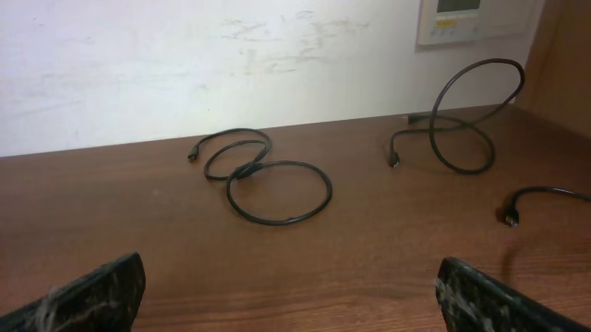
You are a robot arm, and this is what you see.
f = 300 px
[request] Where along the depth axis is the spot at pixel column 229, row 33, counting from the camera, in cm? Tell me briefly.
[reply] The spot at pixel column 229, row 33 has a depth from the camera of 53.2 cm.
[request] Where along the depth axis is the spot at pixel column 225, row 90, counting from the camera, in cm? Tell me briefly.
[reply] The spot at pixel column 225, row 90 has a depth from the camera of 58.1 cm.
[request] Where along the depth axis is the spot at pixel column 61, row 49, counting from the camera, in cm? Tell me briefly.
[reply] The spot at pixel column 61, row 49 has a depth from the camera of 51.3 cm.
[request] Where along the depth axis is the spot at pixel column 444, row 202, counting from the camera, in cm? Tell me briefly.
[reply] The spot at pixel column 444, row 202 has a depth from the camera of 38.9 cm.
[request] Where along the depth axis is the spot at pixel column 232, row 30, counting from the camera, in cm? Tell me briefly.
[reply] The spot at pixel column 232, row 30 has a depth from the camera of 53.0 cm.
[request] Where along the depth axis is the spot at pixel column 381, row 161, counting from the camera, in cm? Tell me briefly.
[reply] The spot at pixel column 381, row 161 has a depth from the camera of 48.6 cm.
